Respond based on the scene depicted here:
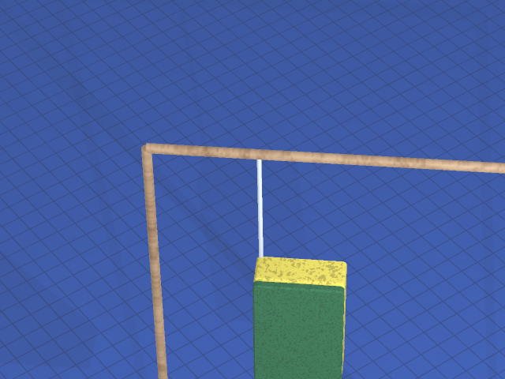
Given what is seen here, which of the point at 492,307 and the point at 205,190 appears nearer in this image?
the point at 492,307

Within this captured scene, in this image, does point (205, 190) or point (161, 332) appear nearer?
point (161, 332)

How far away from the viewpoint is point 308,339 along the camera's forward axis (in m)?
1.278

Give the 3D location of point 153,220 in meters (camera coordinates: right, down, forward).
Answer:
(-0.063, 0.020, 1.254)

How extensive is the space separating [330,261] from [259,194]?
72 millimetres

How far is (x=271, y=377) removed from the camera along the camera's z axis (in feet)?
4.286

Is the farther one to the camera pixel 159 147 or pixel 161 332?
pixel 161 332

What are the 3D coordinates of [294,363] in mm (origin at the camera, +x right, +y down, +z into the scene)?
(28, 114, 1295)

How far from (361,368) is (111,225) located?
26.7 cm

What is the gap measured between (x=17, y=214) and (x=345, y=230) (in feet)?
0.930

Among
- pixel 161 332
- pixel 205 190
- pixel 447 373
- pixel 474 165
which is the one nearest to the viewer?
pixel 474 165

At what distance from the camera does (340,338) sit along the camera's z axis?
50.17 inches

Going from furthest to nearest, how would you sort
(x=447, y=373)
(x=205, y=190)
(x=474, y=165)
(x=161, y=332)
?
(x=205, y=190), (x=447, y=373), (x=161, y=332), (x=474, y=165)

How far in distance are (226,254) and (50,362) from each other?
184 millimetres

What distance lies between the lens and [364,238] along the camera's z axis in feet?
5.487

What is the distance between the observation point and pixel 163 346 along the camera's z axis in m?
1.335

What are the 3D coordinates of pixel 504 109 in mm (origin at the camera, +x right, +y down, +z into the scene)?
(230, -73, 1794)

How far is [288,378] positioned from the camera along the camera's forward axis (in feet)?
4.284

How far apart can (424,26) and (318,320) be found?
67.7cm

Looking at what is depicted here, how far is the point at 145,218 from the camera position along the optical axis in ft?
5.564

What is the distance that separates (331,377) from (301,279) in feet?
0.278

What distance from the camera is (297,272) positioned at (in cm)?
125.9

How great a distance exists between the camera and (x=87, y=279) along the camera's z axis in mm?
1642
